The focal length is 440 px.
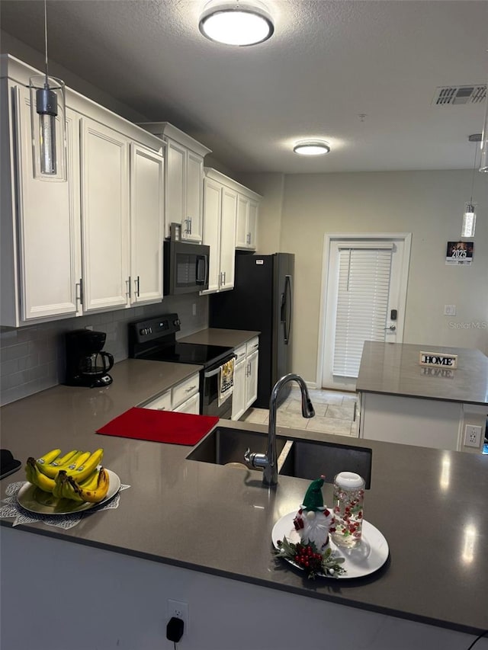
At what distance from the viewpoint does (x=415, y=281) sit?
516 centimetres

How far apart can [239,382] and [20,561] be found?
2965 mm

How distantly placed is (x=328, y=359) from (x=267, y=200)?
2.15m

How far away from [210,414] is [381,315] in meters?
2.90

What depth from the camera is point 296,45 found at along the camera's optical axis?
7.13 feet

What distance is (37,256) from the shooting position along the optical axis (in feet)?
6.20

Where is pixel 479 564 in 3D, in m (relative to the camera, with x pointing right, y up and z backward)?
(0.61, -0.62, -1.15)

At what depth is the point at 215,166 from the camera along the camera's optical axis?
15.7ft

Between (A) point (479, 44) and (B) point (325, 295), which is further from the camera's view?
(B) point (325, 295)

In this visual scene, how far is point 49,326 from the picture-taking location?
2.41 meters

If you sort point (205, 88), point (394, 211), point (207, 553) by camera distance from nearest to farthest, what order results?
point (207, 553), point (205, 88), point (394, 211)

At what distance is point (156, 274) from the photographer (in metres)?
2.99

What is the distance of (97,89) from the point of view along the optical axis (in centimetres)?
278

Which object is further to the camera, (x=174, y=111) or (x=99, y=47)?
(x=174, y=111)

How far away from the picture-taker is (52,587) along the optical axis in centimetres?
133

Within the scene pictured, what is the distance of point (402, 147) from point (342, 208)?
1.34 m

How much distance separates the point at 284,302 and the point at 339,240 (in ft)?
3.83

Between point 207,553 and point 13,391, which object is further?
point 13,391

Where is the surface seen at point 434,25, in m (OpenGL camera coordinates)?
(0.84, 1.32, -1.95)

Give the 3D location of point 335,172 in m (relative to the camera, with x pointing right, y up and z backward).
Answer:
(1.08, 1.81, -5.25)

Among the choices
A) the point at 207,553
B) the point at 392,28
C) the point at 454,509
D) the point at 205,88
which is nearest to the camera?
the point at 207,553

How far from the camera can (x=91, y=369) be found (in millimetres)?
2568

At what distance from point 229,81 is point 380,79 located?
0.87 m
